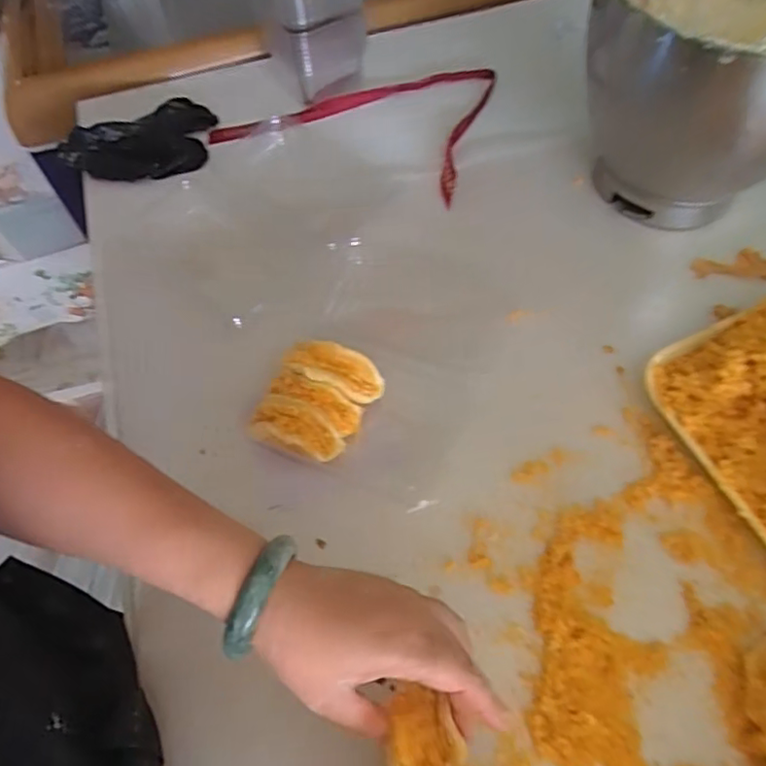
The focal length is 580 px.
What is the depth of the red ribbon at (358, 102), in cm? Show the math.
Opposite edges: (207, 134), (452, 199)
Physical span ≈ 31.4 cm
Span in pixels = √((452 − 207)² + (199 − 134)²) = 253 px
Distance = focal length × physical span / span in pixels = 580 × 31.4 / 253 = 72.0 cm
